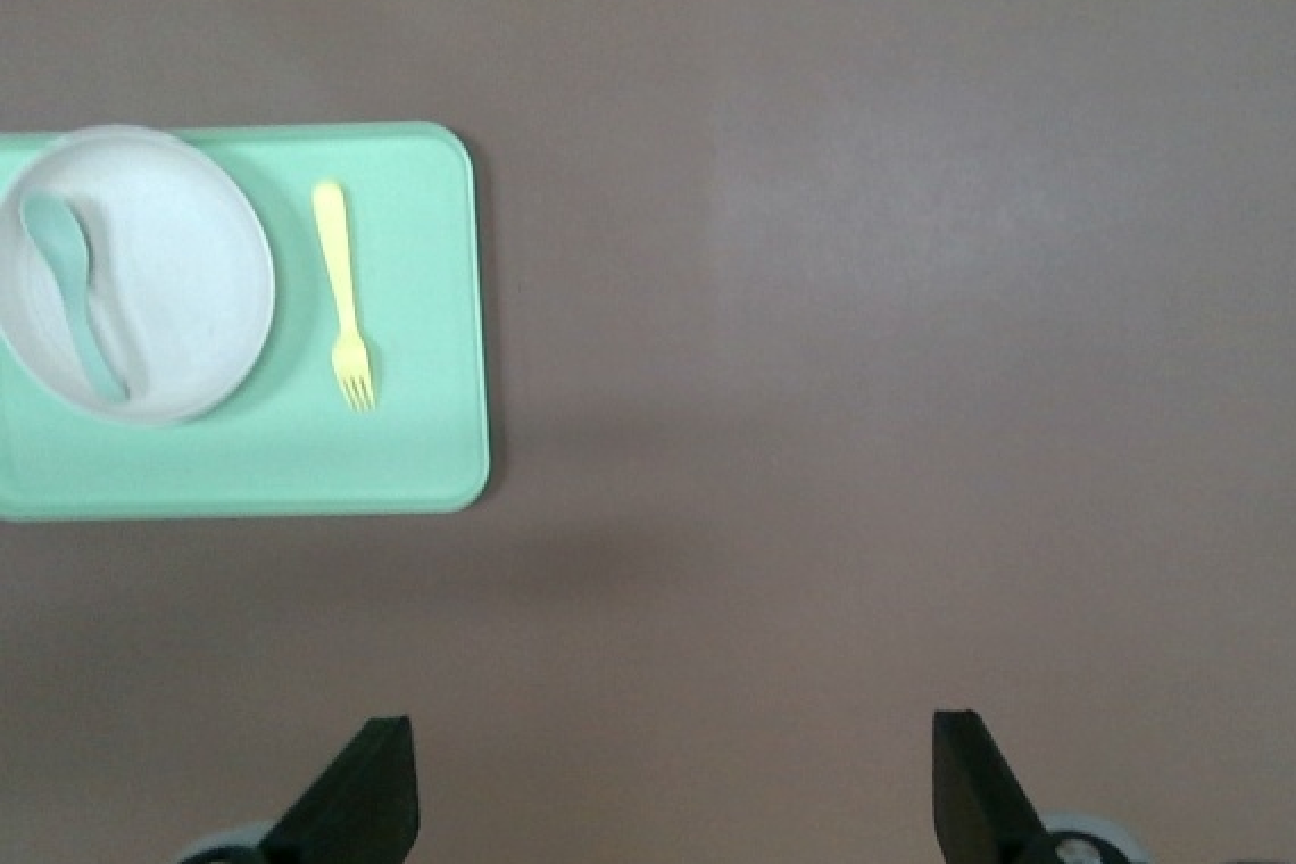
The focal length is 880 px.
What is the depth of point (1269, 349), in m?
0.597
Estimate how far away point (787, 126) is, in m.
0.589
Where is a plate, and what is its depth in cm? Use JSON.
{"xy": [194, 276], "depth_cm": 60.6}
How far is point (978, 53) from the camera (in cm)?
57.9
